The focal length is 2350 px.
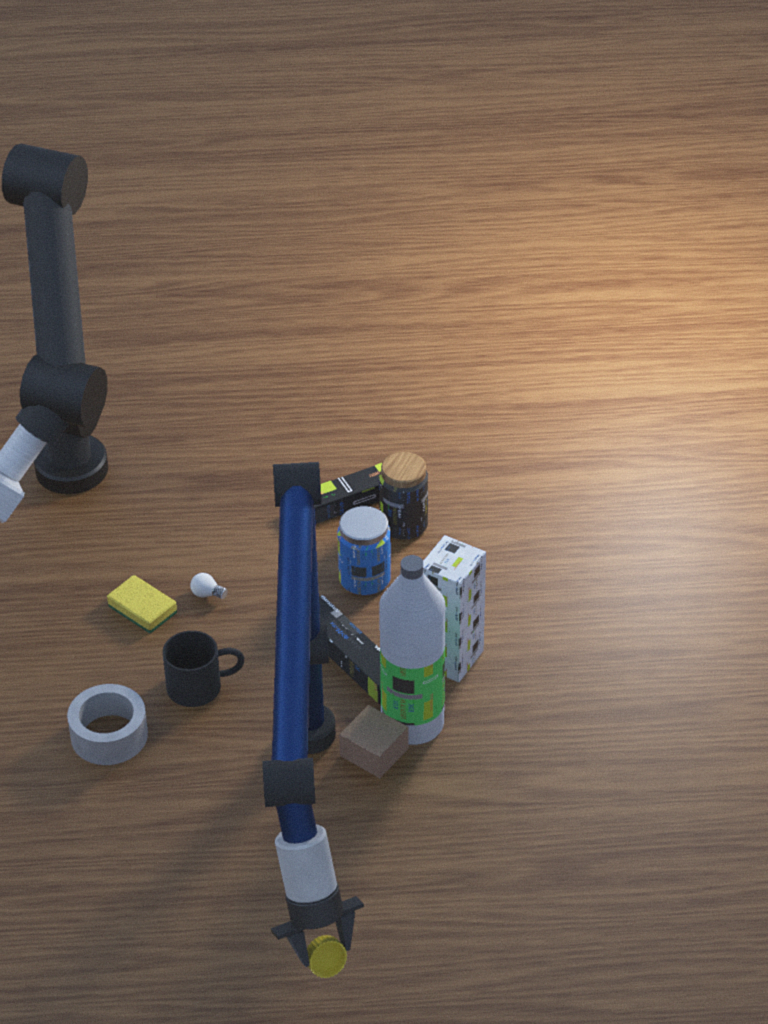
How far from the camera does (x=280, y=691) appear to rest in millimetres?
2808

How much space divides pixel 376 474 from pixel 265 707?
47.2 cm

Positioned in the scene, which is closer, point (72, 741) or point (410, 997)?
point (410, 997)

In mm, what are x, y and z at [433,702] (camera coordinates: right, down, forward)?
(68, 261, 3212)

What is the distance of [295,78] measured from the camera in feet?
14.657

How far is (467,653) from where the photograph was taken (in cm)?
332.7

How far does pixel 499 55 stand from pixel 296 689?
2055 mm

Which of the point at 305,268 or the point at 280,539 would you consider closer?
the point at 280,539

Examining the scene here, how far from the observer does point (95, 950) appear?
301.2 cm

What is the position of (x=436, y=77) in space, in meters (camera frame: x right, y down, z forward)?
(0.100, -0.826, 4.465)

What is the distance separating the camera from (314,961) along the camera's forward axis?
2.840 meters

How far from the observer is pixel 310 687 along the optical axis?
3.171 metres

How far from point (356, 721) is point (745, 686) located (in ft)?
1.840

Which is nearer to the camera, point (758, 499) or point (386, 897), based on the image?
point (386, 897)

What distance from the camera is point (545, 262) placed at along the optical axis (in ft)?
13.270

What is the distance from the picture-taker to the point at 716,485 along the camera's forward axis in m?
3.632

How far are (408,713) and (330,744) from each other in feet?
0.402
